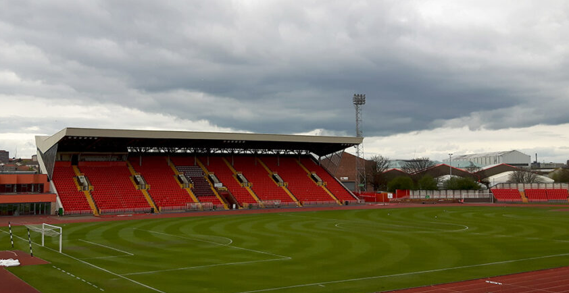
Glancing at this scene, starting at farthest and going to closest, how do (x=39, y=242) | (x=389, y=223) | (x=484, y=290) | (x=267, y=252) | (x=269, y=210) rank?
1. (x=269, y=210)
2. (x=389, y=223)
3. (x=39, y=242)
4. (x=267, y=252)
5. (x=484, y=290)

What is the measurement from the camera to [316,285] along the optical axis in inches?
754

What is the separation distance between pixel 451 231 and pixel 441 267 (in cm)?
1515

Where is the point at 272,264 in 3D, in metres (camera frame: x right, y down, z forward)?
(-0.57, 5.68, 23.61)

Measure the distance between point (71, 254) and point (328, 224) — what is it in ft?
73.3

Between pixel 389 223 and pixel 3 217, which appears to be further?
pixel 3 217

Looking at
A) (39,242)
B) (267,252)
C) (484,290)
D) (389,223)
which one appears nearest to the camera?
(484,290)

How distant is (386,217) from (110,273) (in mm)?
34016

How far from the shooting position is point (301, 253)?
27.2 metres

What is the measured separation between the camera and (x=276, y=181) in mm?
76644

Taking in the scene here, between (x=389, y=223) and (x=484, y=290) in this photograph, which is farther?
(x=389, y=223)

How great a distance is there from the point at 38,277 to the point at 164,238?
1312 cm

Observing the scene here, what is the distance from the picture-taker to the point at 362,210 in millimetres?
61277

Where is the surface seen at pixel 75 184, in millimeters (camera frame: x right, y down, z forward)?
(-26702, 4881, 62892)

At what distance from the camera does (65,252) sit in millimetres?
28083

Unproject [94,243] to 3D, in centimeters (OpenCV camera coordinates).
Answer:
(-1223, 624, 3169)

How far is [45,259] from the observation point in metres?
25.5

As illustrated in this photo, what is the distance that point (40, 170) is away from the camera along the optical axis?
2734 inches

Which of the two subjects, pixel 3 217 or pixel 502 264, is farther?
pixel 3 217

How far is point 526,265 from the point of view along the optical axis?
23066 millimetres

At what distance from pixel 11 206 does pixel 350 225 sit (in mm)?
39932

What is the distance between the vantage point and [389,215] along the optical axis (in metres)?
54.2

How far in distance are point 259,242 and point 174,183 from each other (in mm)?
39768
